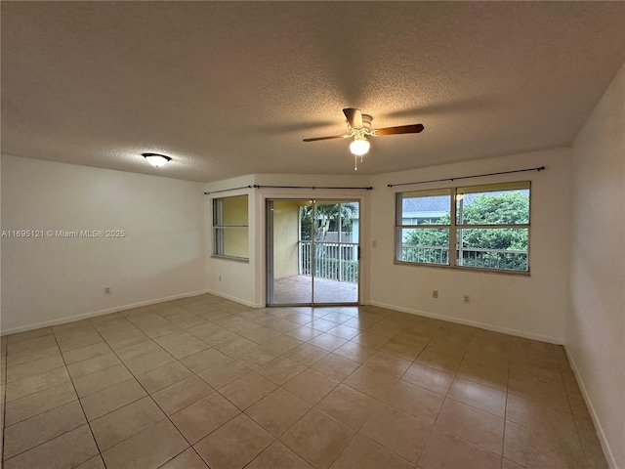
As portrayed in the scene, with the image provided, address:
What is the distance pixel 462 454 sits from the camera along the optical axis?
1584 millimetres

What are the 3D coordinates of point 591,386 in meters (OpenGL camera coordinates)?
(2.14, -1.17, -1.95)

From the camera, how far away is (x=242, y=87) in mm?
1675

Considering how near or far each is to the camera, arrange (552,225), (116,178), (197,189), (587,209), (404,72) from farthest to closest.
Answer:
(197,189) > (116,178) > (552,225) > (587,209) > (404,72)

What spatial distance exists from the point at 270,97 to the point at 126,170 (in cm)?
370

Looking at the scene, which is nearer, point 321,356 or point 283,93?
point 283,93

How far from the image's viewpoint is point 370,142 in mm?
2752

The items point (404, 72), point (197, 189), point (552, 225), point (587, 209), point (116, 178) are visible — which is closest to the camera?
point (404, 72)

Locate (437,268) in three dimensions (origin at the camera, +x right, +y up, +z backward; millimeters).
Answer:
(1901, -514, -3865)

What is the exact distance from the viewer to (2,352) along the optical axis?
287cm

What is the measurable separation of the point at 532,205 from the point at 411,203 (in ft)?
5.02

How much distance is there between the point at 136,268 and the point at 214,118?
361 centimetres

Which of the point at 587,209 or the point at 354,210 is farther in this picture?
the point at 354,210

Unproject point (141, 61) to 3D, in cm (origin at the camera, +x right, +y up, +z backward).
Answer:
(-95, 96, -140)

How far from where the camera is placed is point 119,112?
6.75ft

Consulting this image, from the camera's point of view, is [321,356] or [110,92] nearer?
[110,92]

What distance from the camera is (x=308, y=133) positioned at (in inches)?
97.6

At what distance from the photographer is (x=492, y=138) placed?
2.63 meters

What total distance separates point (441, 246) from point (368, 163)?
173 centimetres

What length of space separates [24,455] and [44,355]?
1.72 meters

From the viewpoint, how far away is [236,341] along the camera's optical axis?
10.3ft

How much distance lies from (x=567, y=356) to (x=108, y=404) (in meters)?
4.45

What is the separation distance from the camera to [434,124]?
2.27 m
